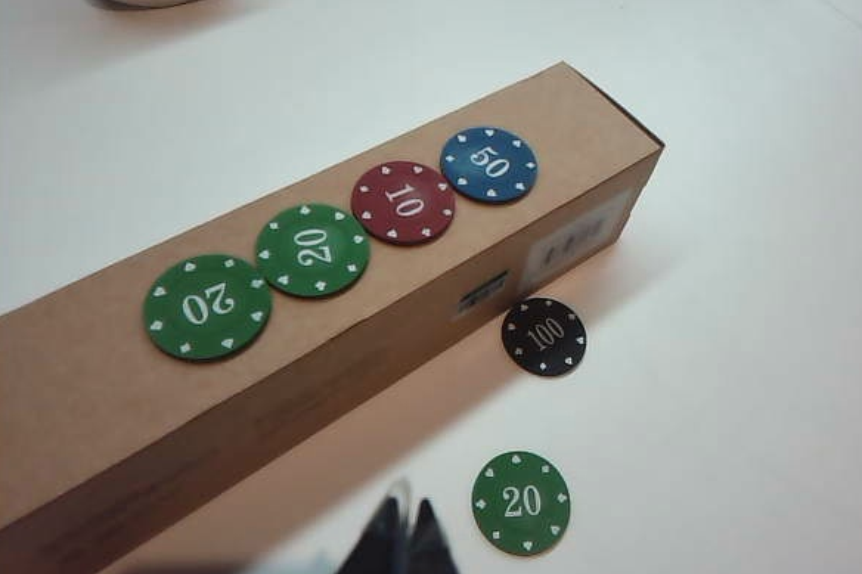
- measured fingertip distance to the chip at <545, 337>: 21.3 centimeters.
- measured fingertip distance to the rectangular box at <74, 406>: 14.7 centimeters.
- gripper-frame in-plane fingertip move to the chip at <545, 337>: 4.2 centimeters right / 9.9 centimeters down.
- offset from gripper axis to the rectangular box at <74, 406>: 10.7 centimeters left / 5.4 centimeters down.
